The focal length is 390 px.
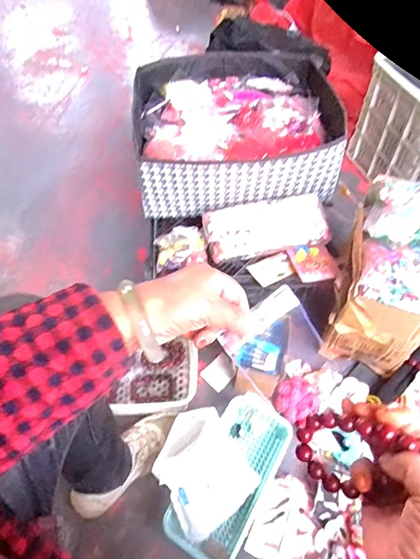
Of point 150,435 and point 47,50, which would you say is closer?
point 150,435

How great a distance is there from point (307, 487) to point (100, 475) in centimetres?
36.3

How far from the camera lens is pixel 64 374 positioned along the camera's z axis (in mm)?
294

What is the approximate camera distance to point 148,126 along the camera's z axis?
83.0cm

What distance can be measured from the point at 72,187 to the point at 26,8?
1.20 metres

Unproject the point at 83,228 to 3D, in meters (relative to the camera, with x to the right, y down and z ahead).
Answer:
(-0.364, -0.148, 1.138)

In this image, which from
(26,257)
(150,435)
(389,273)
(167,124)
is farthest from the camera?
(26,257)

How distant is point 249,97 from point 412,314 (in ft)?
1.74

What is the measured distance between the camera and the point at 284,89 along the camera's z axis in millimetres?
881

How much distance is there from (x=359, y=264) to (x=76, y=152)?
101.7 cm

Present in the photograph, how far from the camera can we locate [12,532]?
1.064ft

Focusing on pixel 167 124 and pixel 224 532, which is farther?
pixel 167 124

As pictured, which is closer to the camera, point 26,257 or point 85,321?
point 85,321

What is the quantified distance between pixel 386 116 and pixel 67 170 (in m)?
0.94

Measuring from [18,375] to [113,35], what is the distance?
184.8 centimetres

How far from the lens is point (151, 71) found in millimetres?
874

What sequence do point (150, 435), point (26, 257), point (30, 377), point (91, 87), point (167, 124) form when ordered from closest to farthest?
point (30, 377) < point (150, 435) < point (167, 124) < point (26, 257) < point (91, 87)

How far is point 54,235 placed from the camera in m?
1.11

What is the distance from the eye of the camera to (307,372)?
2.751ft

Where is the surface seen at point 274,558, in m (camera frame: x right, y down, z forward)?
(0.105, 0.453, 0.638)

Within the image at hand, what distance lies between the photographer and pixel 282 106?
2.647 ft

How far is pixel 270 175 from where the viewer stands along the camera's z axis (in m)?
0.73

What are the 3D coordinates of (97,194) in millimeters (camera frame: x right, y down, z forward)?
(-341, -258, 1195)
